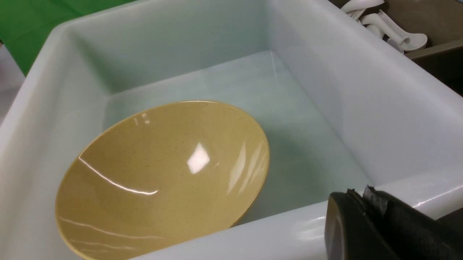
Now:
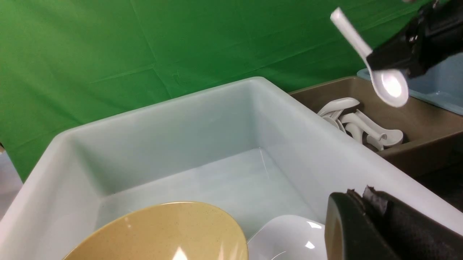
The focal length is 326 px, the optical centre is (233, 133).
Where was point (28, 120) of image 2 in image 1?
[23, 10]
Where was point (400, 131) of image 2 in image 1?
[425, 35]
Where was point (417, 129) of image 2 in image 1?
[443, 33]
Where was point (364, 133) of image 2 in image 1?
[385, 36]
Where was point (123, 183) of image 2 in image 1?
[128, 82]
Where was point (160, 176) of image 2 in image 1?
[167, 76]
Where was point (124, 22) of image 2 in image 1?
out of view
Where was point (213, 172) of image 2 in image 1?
[221, 74]
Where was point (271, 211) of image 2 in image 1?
[281, 115]
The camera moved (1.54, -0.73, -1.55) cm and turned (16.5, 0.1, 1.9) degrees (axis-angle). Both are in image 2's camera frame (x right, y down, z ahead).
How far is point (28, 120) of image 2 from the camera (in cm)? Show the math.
Match in image 1: (23, 10)
Lens distortion: small
Corrected for the turn = (23, 10) rotated by (-16.5, -0.1, -1.9) degrees = (32, 116)
Disparity in x = 32 - 28 = 4 px, too small to triangulate
Depth by eye ≈ 58.7 cm
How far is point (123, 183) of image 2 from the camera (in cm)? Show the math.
Match in image 1: (128, 82)
Lens distortion: small
Corrected for the turn = (128, 82) rotated by (-16.5, -0.1, -1.9) degrees = (127, 180)
Disparity in x = 127 - 123 = 4 px, too small to triangulate
Depth by eye ≈ 63.3 cm
